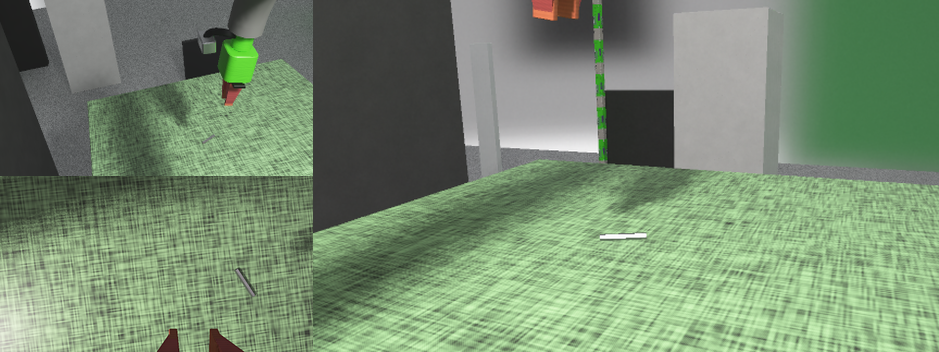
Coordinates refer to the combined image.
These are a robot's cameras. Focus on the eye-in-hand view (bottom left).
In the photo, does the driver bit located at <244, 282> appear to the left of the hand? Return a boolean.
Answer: false
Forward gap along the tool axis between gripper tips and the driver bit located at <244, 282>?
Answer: 20.8 cm
